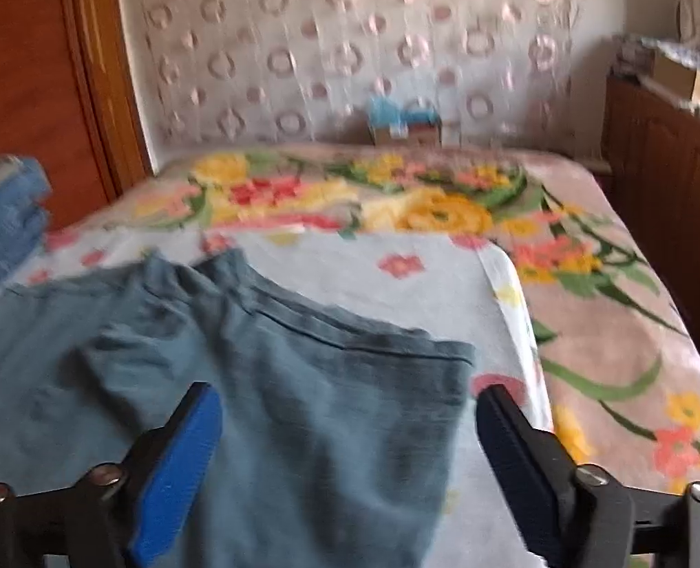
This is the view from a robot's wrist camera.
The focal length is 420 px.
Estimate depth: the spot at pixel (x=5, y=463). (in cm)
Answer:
18.4 cm
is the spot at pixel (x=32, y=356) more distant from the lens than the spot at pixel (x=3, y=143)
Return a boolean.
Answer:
False
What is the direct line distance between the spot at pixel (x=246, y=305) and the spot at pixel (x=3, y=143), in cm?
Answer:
109.4 cm
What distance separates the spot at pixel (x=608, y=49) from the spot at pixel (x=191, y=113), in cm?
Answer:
217.4 cm
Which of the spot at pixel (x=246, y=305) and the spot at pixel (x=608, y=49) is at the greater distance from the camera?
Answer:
The spot at pixel (x=608, y=49)
